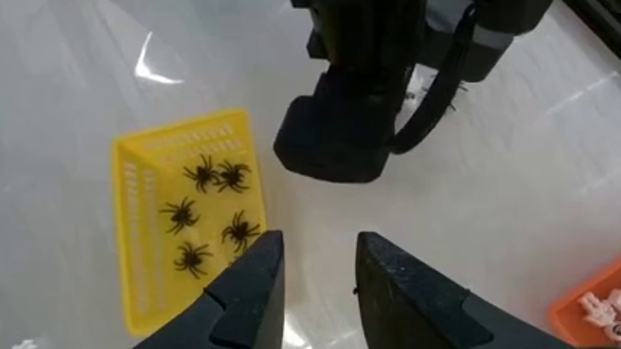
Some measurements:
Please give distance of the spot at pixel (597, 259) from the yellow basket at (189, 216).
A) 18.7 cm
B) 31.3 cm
B
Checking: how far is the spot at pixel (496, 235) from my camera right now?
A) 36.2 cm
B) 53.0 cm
A
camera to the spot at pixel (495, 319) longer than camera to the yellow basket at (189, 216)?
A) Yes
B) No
B
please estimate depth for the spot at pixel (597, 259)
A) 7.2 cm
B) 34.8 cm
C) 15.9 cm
B
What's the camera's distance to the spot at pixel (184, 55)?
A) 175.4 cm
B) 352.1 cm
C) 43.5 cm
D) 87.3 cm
C
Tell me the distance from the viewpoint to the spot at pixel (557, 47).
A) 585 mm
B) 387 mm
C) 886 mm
B
